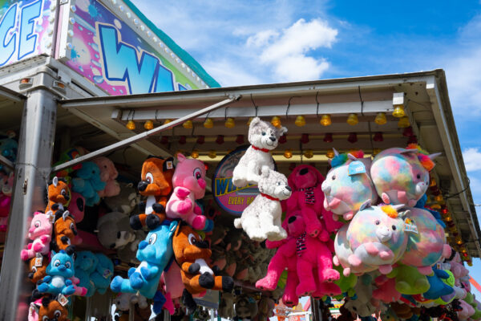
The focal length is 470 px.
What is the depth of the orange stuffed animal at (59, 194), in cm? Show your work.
Endpoints: (55, 176), (55, 211)
Physical size ~ 37.0 cm
Size in the image = 211 - 176 = 35 px
Distance from the camera = focal length * physical size / size in the image = 470 * 37.0 / 35 = 496.9 cm
